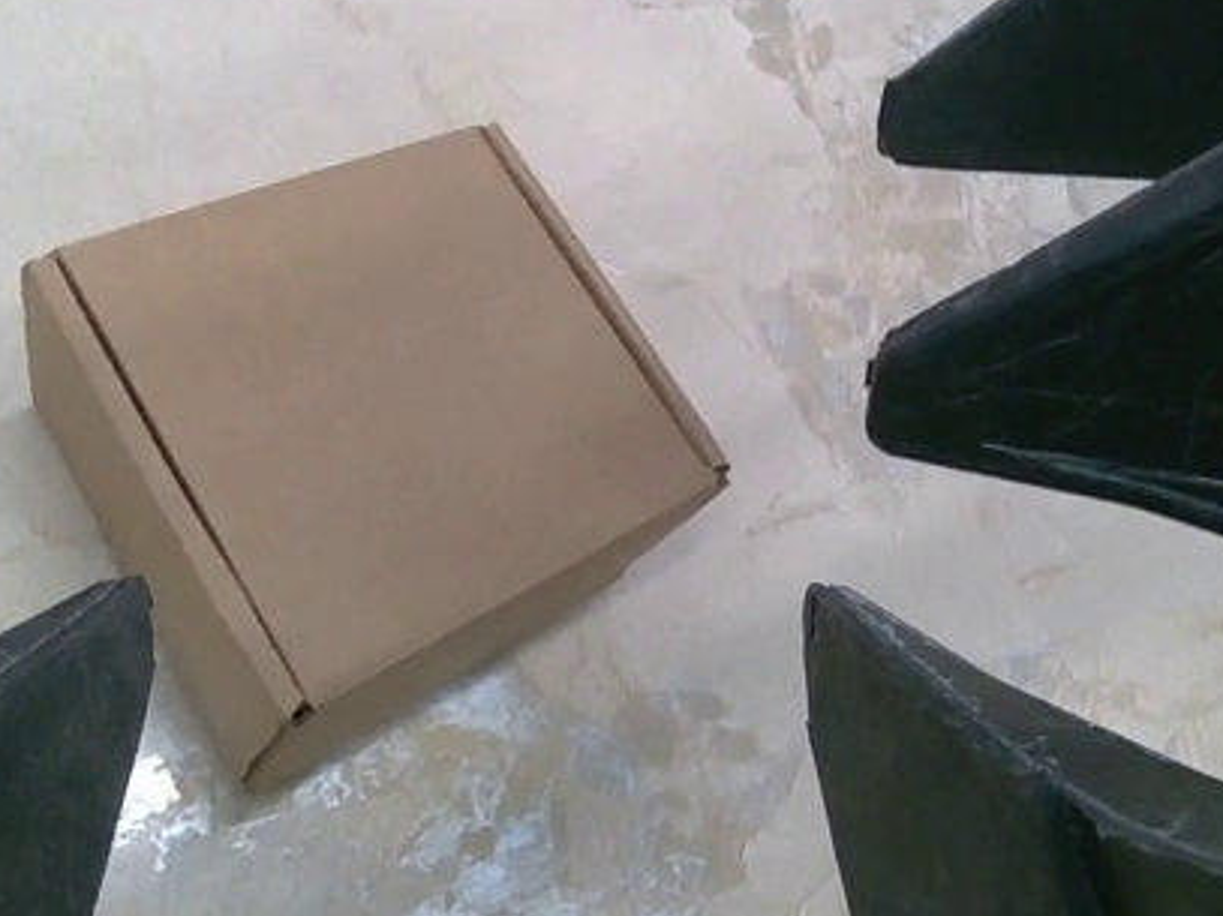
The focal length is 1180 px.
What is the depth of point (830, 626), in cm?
13.7
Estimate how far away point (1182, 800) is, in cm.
8.2
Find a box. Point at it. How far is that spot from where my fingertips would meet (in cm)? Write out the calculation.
Where the fingertips would meet: at (474, 614), depth ≈ 14.8 cm
Box: at (350, 403), depth ≈ 22.9 cm
Forward = object depth - fingertip depth = 22.9 - 14.8 = 8.1 cm
Right of the fingertips ≈ -2.9 cm
Down from the fingertips ≈ -2.8 cm
Straight-line distance = √(forward² + right² + down²) = √(8.1² + (-2.9)² + (-2.8)²) = 9.0 cm
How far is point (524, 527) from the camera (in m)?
0.232
